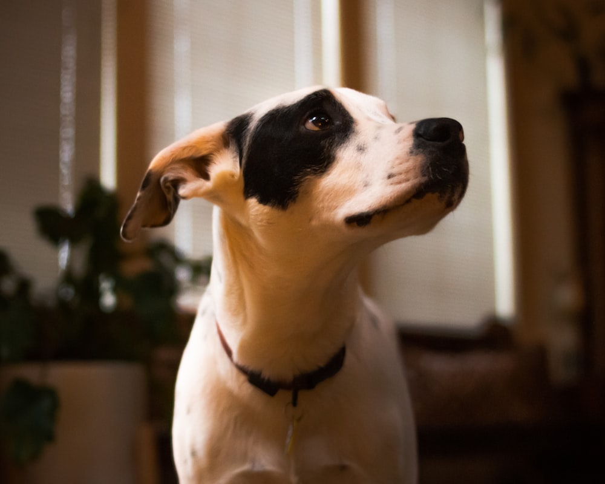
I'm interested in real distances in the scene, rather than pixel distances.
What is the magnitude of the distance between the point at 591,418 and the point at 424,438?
144 centimetres

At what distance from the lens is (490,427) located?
388 cm

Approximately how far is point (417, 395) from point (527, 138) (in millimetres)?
2817

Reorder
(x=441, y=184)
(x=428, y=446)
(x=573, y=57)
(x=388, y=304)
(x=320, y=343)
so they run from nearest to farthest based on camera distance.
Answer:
(x=441, y=184), (x=320, y=343), (x=428, y=446), (x=388, y=304), (x=573, y=57)

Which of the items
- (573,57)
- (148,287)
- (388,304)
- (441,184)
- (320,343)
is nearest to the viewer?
(441,184)

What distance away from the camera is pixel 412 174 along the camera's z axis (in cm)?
104

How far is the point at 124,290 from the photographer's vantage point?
259 centimetres

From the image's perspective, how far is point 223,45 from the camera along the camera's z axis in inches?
159

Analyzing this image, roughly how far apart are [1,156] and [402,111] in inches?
113

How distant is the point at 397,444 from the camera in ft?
4.13

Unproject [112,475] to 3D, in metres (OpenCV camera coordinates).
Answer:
(-0.68, 0.84, 2.55)

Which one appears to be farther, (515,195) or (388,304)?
(515,195)

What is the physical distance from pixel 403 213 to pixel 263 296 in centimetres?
31

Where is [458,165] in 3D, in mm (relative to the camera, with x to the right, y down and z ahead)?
(232, -114, 1051)

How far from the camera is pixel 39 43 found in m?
3.40

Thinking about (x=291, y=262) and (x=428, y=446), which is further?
(x=428, y=446)

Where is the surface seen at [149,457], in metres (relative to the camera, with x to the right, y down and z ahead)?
(-0.56, 0.79, 2.60)

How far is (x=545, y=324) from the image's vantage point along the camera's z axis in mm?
5711

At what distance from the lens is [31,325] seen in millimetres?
2404

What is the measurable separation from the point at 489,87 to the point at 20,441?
461cm

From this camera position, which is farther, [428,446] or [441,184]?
[428,446]

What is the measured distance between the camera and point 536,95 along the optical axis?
585 centimetres

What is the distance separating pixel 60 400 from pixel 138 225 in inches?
55.8
